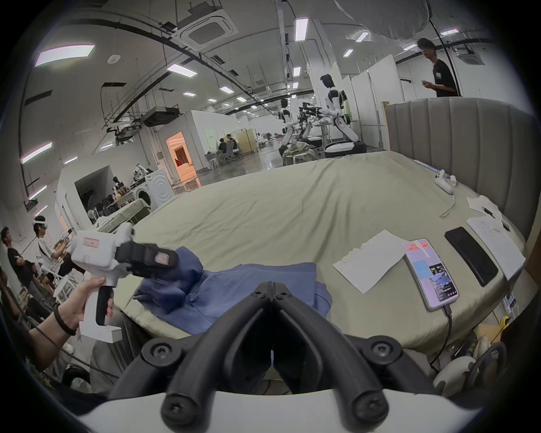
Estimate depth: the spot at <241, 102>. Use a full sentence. The spot at <241, 102> sits 6.80 m from the camera.
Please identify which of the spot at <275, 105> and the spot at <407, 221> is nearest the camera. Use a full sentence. Of the spot at <275, 105> and the spot at <407, 221>, the lower depth value goes to the spot at <407, 221>.
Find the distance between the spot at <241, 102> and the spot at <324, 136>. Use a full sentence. Taking depth into account, the spot at <241, 102> and the spot at <324, 136> are 5.41 m apart.
